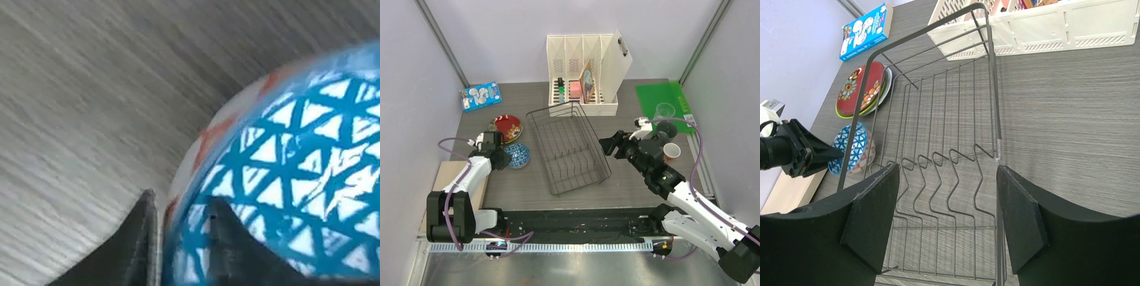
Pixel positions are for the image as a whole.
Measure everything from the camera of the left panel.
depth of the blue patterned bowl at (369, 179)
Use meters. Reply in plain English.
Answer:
The distance between the lens and the blue patterned bowl at (369, 179) is 0.170 m.
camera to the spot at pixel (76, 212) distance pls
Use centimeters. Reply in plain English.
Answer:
The distance between the lens and the spot at pixel (76, 212) is 17.7 cm.
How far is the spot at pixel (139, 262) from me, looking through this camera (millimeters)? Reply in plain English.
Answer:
The camera is separated from the spot at pixel (139, 262) by 97 mm.
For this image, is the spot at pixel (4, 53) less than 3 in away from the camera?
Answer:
no
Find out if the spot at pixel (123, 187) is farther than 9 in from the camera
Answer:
no
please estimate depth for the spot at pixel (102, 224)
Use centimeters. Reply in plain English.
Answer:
Relative to the camera, the spot at pixel (102, 224) sits at a depth of 18.1 cm.
